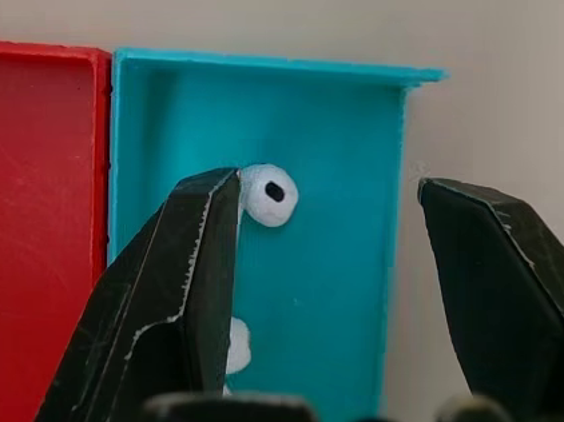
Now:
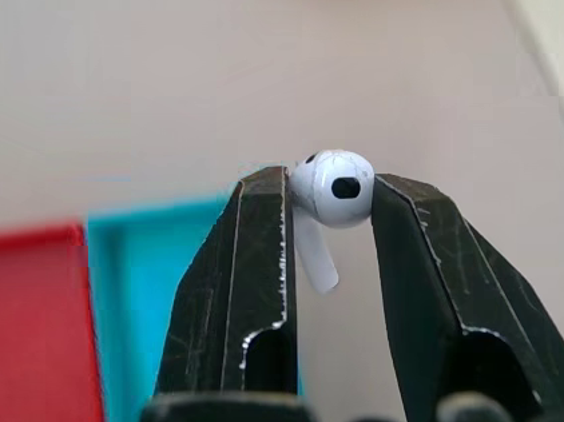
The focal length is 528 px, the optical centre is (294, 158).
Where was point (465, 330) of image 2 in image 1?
on the gripper
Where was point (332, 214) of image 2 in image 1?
moved
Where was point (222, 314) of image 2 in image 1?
on the gripper
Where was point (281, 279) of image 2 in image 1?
on the gripper
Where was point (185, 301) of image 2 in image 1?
on the gripper
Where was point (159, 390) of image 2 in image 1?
on the gripper
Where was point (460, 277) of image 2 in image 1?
on the gripper
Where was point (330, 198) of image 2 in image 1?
moved
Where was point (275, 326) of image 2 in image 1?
on the gripper
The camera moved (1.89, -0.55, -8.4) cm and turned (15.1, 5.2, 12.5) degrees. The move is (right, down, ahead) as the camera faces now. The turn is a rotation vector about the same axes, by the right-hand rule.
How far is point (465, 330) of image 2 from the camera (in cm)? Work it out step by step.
Match in image 1: it moves with the camera, so can't triangulate
Depth by eye: about 6.0 cm
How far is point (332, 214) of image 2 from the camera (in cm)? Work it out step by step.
Match in image 1: it moved, so can't triangulate
Depth by eye: about 9.8 cm
